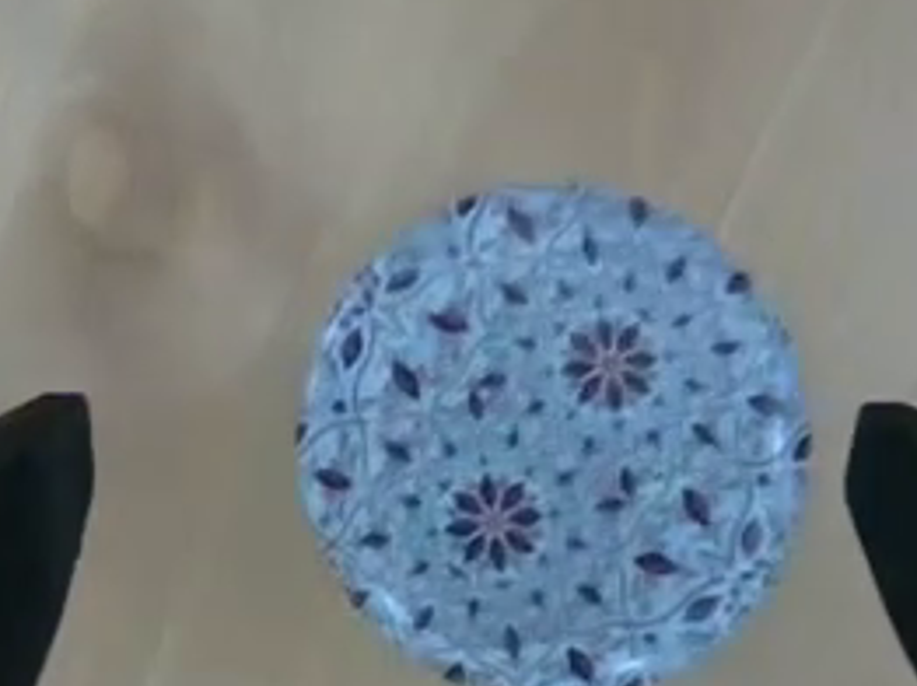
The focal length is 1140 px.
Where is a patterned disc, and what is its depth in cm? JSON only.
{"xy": [554, 442], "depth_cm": 13.6}
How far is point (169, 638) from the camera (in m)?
0.175
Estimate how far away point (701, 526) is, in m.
0.135
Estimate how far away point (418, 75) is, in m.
0.184
